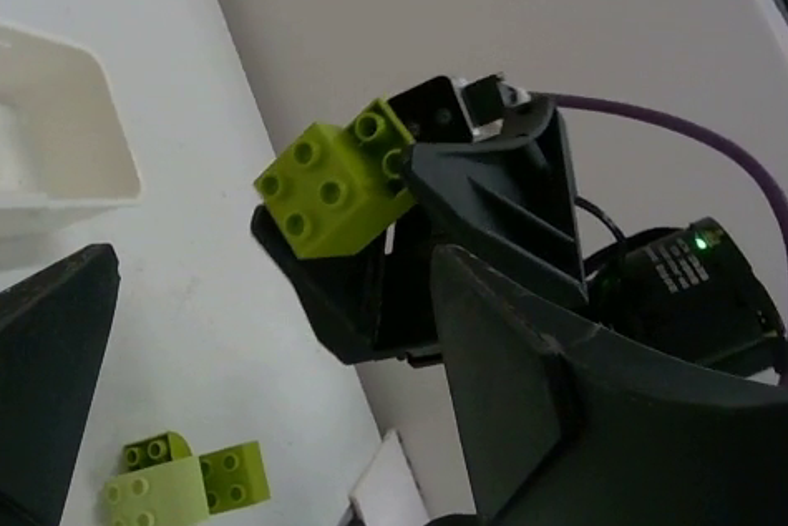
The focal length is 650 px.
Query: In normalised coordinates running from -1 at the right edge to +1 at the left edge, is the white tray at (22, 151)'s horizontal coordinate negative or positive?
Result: positive
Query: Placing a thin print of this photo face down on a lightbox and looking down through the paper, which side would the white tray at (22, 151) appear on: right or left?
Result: right
